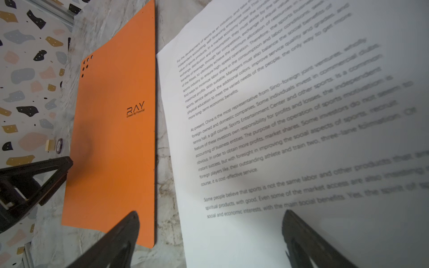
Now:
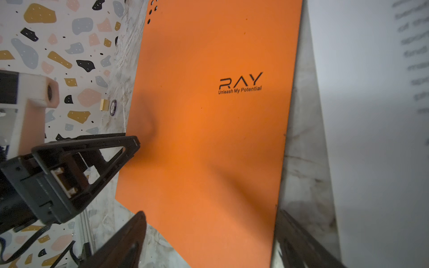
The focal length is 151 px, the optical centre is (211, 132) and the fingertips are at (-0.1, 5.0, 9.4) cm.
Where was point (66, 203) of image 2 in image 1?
[4, 215]
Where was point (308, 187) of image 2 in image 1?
[167, 161]
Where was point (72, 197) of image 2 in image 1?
[10, 208]
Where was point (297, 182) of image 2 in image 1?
[163, 160]
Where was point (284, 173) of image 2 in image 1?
[158, 158]
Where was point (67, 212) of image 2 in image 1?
[6, 221]
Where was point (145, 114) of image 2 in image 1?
[84, 138]
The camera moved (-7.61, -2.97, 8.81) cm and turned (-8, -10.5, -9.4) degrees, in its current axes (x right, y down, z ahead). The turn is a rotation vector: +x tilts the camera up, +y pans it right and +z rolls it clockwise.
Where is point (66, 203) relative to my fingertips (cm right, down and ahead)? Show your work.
In image 1: (4, 215)
Lens distortion: small
With the camera's turn undone = (4, 215) rotated by (8, 10.5, 9.4) degrees = (68, 152)
Disparity in y = 152 - 203 = -51 px
Pixels from centre = 152 - 132 = 20 px
Depth = (focal length × move down - pixels from centre × move ahead) / disparity = (151 × (-2.97) - 20 × 8.81) / (-51) = (-448.47 - 176.2) / (-51) = -624.67 / (-51) = 12.2 cm
Right of the camera ≈ -11.8 cm
Down from the camera ≈ 5.4 cm
Offset = (right, down, depth) - fingertips = (-11.8, 5.4, 12.2) - (-0.1, 5.0, 9.4) = (-11.7, 0.4, 2.8) cm
Between the fingers? no
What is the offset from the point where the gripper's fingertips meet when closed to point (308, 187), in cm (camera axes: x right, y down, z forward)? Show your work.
In image 1: (167, 161)
Lens distortion: small
With the camera's turn undone = (167, 161) rotated by (8, 10.5, 9.4) degrees = (194, 134)
Disparity in x = 194 - 308 = -114 px
Pixels from centre = 194 - 211 = -17 px
Depth = (focal length × move right - pixels from centre × move ahead) / disparity = (151 × (-7.61) - (-17) × 8.81) / (-114) = (-1149.11 - (-149.77)) / (-114) = -999.34 / (-114) = 8.8 cm
Right of the camera ≈ 5.7 cm
Down from the camera ≈ 3.0 cm
Offset = (right, down, depth) - fingertips = (5.7, 3.0, 8.8) - (-0.1, 5.0, 9.4) = (5.8, -2.0, -0.6) cm
Between the fingers? no
